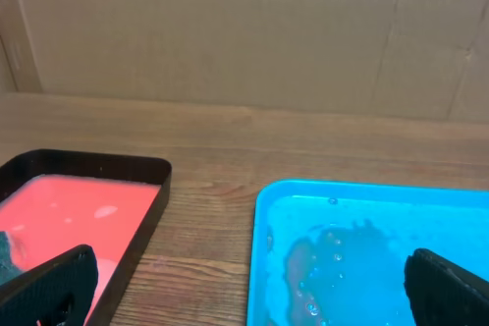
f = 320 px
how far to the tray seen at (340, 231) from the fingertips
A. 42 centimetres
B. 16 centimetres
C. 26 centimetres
C.

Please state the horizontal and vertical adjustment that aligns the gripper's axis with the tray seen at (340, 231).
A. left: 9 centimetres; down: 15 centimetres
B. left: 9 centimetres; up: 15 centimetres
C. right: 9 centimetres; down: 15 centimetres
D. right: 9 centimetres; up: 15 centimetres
C.

